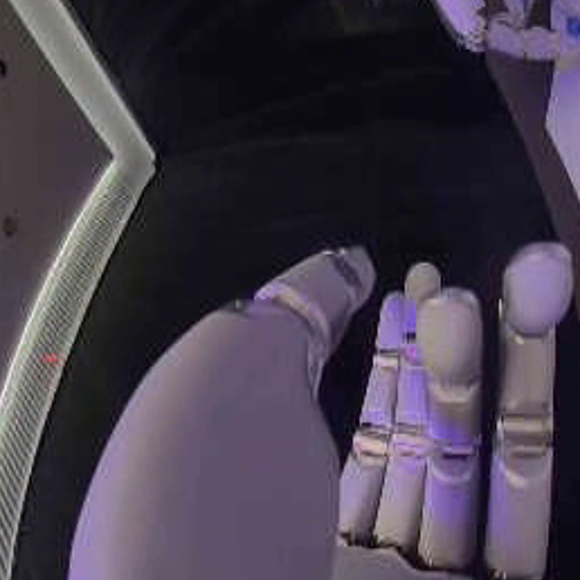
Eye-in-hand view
Q: What depth would a depth sensor at the camera report for the point at (82, 291), in meters?
A: Roughly 1.31 metres.
Q: What's the camera depth reading for the point at (57, 320), in meters?
A: 1.21 metres from the camera.
Q: Does the point at (34, 354) or the point at (86, 268) sit farther from the camera?
A: The point at (86, 268) is the more distant one.
Q: What's the camera's distance to the point at (61, 313), in meters?
A: The point at (61, 313) sits about 1.23 metres away.
Q: Estimate depth: the point at (52, 345). Answer in meters.
A: Looks like 1.17 metres.
Q: How far apart are the point at (82, 291) and the point at (52, 345) in real space, point to point, in meters?
A: It comes to 0.25 metres.
Q: Tell me the distance between the point at (34, 354) and the point at (86, 268). Answer in meters.
A: Roughly 0.41 metres.
Q: Kindly provide the distance between the point at (61, 313) and the point at (57, 320). Answer in meters.
A: Around 0.03 metres, point to point.
